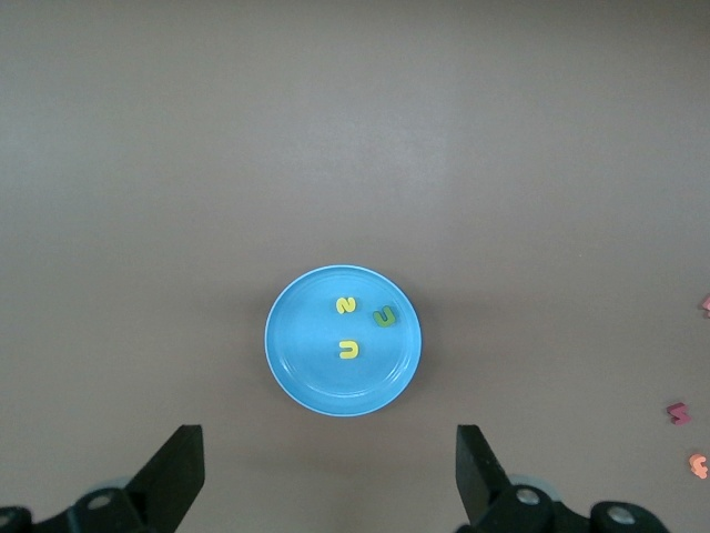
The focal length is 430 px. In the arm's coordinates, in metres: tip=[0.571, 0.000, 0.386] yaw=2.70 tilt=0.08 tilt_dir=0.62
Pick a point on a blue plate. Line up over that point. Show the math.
Blue plate: pixel (312, 366)
Spot straight below the gripper: (362, 272)
Gap right in the image ≈ -0.069 m
Gap up in the image ≈ -0.126 m
Image right, in the arm's axes = (cos(yaw), sin(yaw)) = (cos(2.70), sin(2.70)) = (-0.904, 0.427)
Image up, in the arm's axes = (-sin(yaw), cos(yaw)) = (-0.427, -0.904)
Move = gap right × image right + gap up × image up = -0.069 × (-0.904, 0.427) + (-0.126) × (-0.427, -0.904) = (0.116, 0.084) m
New position = tip + move = (0.571, 0.000) + (0.116, 0.084) = (0.687, 0.084) m
Length of the move = √(0.116² + 0.084²) = 0.143 m
Lined up already (within 0.02 m)? 0.143 ≥ 0.02, so no
